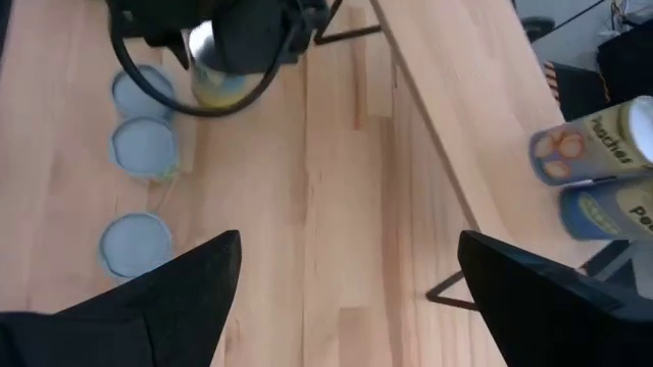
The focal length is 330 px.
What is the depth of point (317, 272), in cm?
41.9
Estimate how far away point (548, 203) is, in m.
0.377
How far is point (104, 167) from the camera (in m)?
0.357
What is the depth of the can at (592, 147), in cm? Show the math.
Physical size: about 6.6 cm
Edges: (589, 115), (596, 179)
Apparent size = sqrt((596 - 589)^2 + (179 - 115)^2) = 64 px
Depth = focal length * physical size / apparent size = 330 * 6.6 / 64 = 34.0 cm
